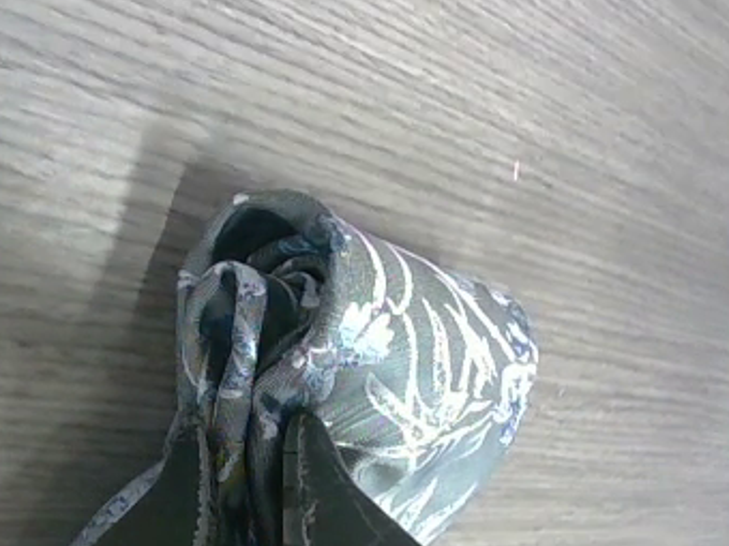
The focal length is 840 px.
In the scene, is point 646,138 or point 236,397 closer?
point 236,397

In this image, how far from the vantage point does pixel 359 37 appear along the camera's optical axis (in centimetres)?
16.5

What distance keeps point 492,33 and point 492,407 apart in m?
0.080

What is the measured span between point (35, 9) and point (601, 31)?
13.5 centimetres

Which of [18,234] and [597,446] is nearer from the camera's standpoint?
[18,234]

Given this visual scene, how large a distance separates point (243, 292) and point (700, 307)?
187mm

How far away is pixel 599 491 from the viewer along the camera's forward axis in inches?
10.52

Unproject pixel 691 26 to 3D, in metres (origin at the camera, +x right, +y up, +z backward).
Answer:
(0.084, 0.063, -0.231)

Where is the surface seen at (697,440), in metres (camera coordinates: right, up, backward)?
(0.114, -0.058, -0.298)

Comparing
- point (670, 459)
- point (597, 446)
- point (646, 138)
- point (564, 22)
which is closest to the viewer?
point (564, 22)

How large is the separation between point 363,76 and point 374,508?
0.314ft

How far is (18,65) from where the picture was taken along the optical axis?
0.126 metres

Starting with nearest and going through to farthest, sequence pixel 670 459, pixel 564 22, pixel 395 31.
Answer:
pixel 395 31, pixel 564 22, pixel 670 459

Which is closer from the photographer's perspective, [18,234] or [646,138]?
[18,234]

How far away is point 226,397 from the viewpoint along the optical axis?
0.129m

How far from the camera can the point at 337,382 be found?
0.441ft

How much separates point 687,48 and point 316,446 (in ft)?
0.539

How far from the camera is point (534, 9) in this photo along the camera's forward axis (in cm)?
19.3

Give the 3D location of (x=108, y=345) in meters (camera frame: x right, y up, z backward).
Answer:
(-0.046, -0.013, -0.147)

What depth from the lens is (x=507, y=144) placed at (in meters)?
0.199

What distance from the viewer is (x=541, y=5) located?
19.4cm

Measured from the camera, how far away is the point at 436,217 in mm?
191
